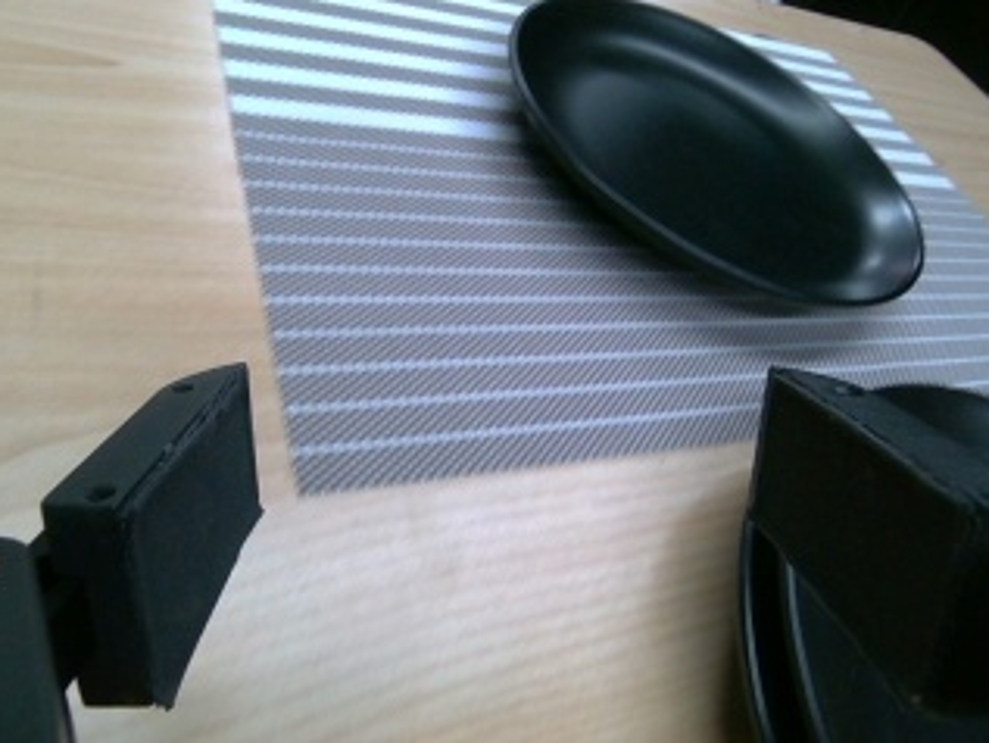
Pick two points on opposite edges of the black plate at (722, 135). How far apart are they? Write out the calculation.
True span ≈ 20.7 cm
Edges: (510, 48), (920, 253)
Span in the image = √((920 - 510)² + (253 - 48)²) = 458 px
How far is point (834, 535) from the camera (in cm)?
8.2
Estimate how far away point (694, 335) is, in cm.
26.2
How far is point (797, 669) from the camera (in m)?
0.155
